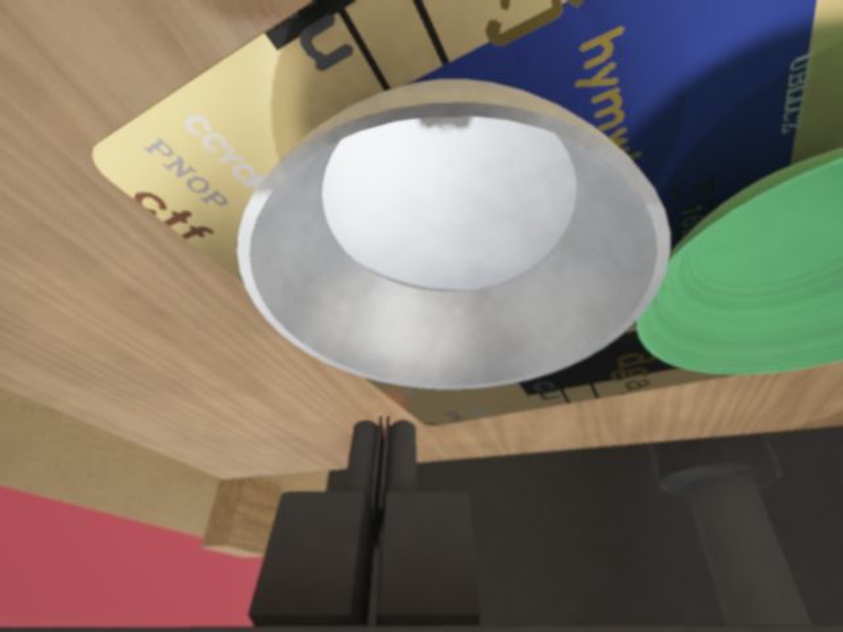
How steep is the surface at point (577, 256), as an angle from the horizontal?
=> Around 64°
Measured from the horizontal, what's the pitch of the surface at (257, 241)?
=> Around 78°
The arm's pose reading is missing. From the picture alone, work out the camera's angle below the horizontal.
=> Around 36°
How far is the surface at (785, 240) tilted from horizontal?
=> Around 0°
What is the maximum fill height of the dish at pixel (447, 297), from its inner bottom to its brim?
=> Around 40 millimetres
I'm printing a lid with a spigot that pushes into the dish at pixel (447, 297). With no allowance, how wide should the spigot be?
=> Around 123 millimetres
